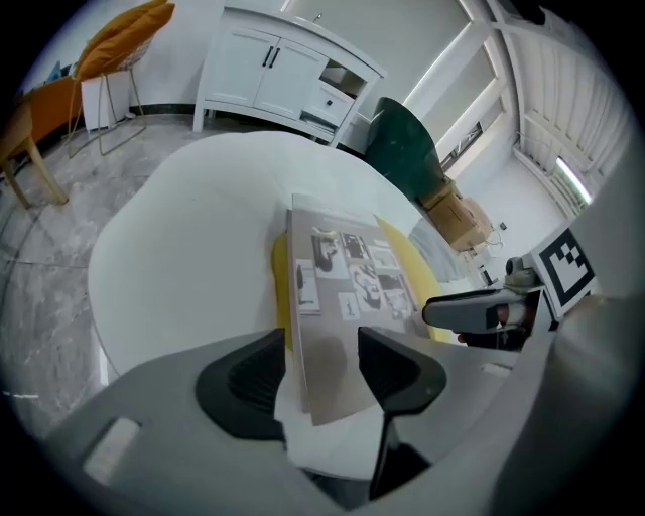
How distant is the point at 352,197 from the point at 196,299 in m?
0.409

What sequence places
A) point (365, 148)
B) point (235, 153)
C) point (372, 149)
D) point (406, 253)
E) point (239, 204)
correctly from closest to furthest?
point (239, 204), point (235, 153), point (406, 253), point (372, 149), point (365, 148)

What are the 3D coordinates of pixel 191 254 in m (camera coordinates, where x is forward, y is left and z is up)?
(0.142, 0.147, 0.004)

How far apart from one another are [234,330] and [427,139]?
4.729 feet

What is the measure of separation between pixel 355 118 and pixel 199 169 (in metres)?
1.602

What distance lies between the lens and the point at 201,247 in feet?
0.494

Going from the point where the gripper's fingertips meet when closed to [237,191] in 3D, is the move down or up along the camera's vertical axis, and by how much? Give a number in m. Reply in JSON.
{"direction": "up", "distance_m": 0.158}

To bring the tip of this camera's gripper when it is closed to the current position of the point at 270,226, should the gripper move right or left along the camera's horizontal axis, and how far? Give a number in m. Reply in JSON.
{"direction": "left", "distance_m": 0.086}

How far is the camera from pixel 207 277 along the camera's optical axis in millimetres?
144

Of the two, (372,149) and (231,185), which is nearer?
(231,185)

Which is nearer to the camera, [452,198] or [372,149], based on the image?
[372,149]

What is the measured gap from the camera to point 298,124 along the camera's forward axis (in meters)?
0.773

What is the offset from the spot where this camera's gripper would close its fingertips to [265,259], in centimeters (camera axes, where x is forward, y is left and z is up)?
(8.3, 8.2, 5.1)

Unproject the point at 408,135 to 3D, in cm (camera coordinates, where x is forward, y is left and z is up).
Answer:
(86.2, -65.1, 91.7)

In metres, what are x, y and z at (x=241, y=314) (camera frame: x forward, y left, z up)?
(0.147, 0.086, -0.062)

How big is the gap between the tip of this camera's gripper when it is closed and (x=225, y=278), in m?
0.129

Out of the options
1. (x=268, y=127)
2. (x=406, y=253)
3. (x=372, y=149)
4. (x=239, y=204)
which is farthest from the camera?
(x=372, y=149)

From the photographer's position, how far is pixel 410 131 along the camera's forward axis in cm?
82.6

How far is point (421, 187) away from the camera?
1419 mm

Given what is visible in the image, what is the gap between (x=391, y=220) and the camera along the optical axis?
0.443m

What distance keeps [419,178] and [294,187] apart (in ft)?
5.042

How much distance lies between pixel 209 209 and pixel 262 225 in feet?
0.259

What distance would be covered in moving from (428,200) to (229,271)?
2.150 metres

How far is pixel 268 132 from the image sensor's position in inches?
12.72

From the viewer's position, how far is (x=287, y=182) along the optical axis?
0.297 metres

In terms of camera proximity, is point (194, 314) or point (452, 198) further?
point (452, 198)

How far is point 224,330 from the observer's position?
131 millimetres
